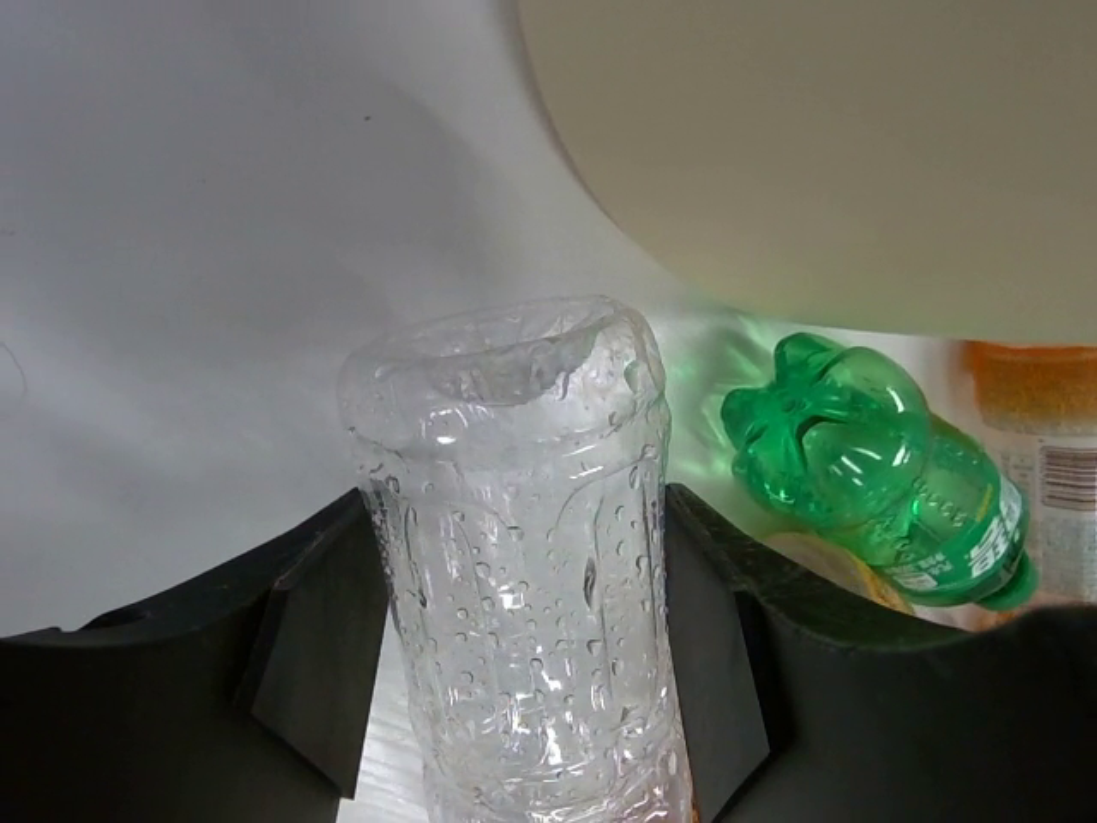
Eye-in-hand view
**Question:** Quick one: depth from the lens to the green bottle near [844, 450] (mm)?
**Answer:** The camera is 194 mm from the green bottle near [844, 450].

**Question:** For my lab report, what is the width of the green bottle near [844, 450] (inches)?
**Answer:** The green bottle near [844, 450]: about 1.9 in.

